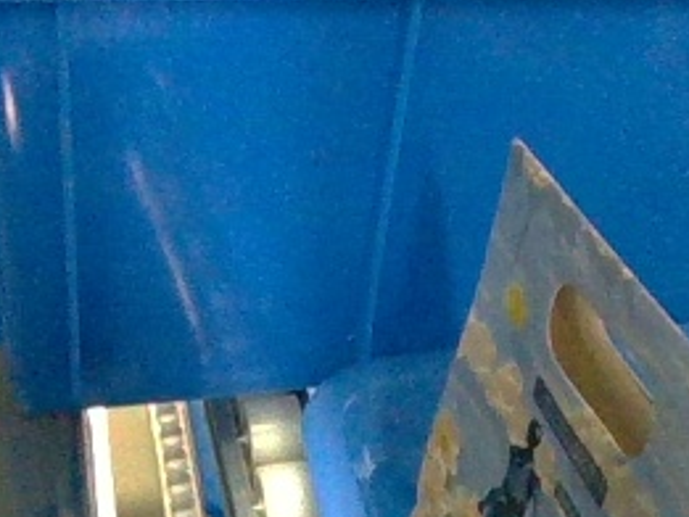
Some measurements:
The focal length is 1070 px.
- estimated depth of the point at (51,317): 0.344 m
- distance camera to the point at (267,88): 0.315 m
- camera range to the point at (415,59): 0.321 m
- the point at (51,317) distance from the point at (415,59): 0.142 m
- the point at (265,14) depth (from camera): 0.300 m
